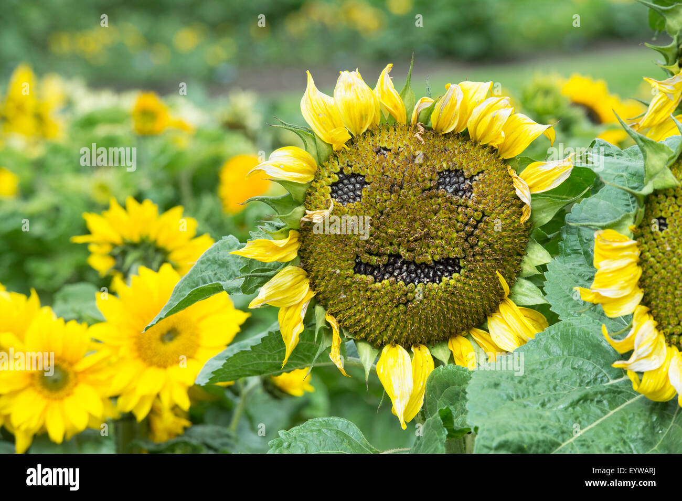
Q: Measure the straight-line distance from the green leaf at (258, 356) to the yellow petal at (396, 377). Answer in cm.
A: 12.4 cm
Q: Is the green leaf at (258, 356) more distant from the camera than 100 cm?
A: No
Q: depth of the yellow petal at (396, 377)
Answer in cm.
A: 70.2 cm
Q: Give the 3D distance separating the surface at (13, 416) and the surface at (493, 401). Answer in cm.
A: 41.5 cm
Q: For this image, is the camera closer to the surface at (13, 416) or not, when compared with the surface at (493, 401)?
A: No
